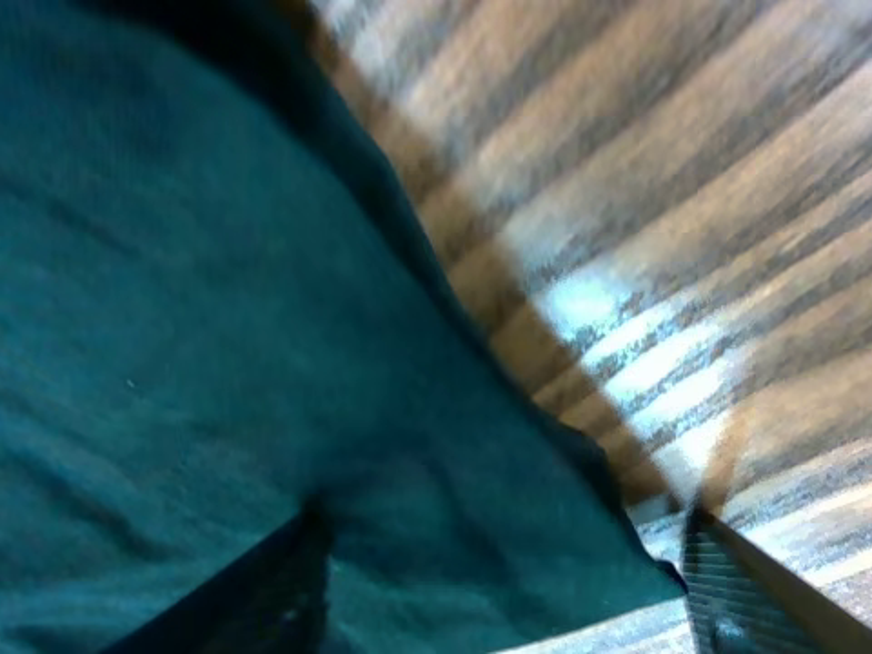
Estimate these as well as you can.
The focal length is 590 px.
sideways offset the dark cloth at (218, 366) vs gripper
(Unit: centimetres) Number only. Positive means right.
-3.9

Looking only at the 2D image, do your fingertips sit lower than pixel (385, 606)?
no

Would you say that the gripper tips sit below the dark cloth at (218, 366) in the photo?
yes

